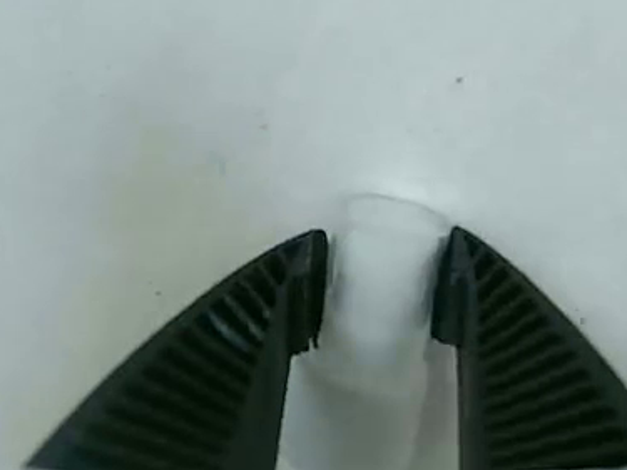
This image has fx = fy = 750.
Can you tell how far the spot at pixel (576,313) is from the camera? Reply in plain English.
It's 12.7 centimetres away.
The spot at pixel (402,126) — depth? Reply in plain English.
It's roughly 12.5 centimetres from the lens.
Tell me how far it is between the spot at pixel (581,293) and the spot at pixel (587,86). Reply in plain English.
Approximately 3.5 centimetres.
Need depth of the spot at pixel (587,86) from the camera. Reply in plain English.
That's 11.4 centimetres.
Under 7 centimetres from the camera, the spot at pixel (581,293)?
no
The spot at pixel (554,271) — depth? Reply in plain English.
It's roughly 12.5 centimetres from the lens.
